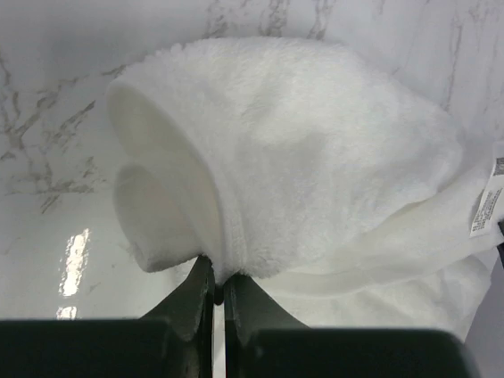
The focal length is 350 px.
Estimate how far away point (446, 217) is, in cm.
29.0
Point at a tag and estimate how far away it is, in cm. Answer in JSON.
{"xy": [483, 222], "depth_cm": 30.3}
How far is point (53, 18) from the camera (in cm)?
13.7
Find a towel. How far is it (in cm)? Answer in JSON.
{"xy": [285, 158], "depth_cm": 20.3}
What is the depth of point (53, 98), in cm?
14.4
